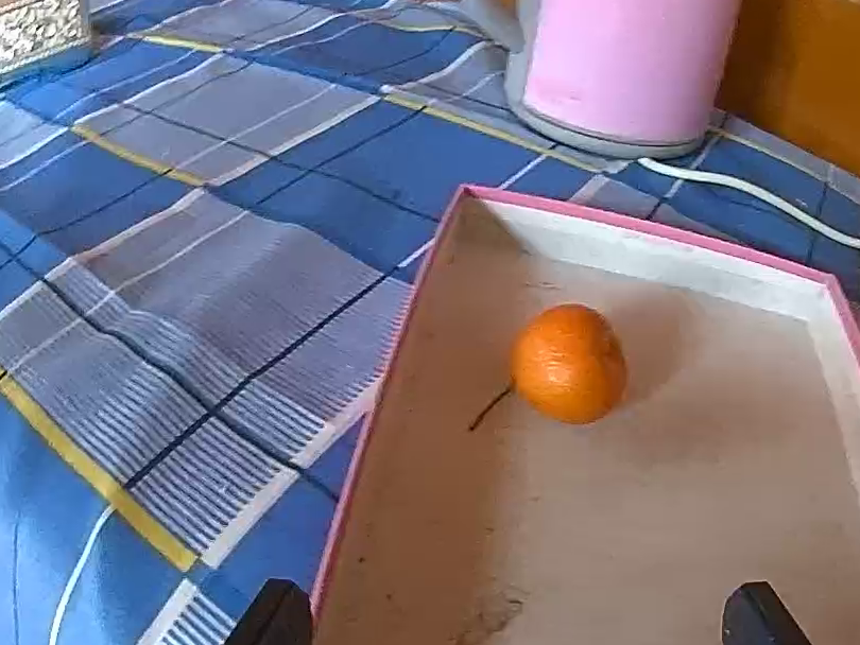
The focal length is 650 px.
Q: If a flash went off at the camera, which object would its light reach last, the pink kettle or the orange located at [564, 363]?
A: The pink kettle
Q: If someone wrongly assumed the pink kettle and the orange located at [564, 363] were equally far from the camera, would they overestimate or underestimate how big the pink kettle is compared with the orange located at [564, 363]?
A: Underestimate
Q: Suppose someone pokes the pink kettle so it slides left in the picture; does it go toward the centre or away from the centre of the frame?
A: Toward the centre
